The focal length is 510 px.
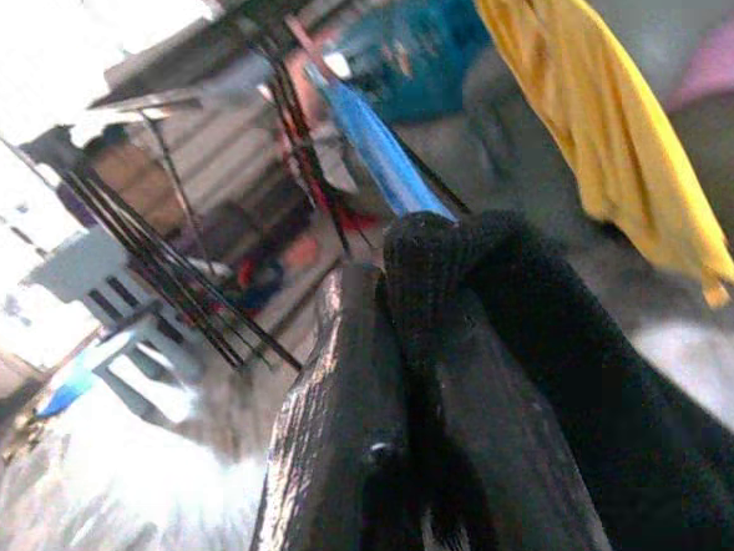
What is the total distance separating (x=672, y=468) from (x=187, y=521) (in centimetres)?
134.6

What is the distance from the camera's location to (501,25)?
70.5 centimetres

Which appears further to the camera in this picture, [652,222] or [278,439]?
[652,222]

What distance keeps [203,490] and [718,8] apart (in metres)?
1.465

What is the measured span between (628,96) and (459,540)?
0.656 metres

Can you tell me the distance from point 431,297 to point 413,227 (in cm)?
1.1

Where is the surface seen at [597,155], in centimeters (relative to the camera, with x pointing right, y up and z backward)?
(32.2, 16.8, -69.3)

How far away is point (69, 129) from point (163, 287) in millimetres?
428

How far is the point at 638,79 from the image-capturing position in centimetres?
56.8

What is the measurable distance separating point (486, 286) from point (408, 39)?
110.8 cm

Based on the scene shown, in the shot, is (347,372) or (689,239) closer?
(347,372)

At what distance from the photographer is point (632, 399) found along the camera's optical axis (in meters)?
0.088

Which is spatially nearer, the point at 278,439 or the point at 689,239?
the point at 278,439

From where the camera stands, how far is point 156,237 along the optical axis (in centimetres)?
105.3

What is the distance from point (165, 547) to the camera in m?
1.183

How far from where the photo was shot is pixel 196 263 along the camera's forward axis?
3.432 ft

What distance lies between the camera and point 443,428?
0.058 m

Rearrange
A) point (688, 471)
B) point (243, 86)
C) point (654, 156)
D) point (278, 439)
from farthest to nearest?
point (654, 156), point (243, 86), point (688, 471), point (278, 439)

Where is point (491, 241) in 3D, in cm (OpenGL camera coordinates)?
(2.0, 0.5, -7.9)

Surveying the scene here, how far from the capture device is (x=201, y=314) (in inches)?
50.70

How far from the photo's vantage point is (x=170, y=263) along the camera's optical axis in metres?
1.182

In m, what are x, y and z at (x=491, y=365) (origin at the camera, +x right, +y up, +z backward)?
(0.015, -0.011, -0.061)

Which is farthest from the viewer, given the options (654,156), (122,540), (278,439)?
(122,540)
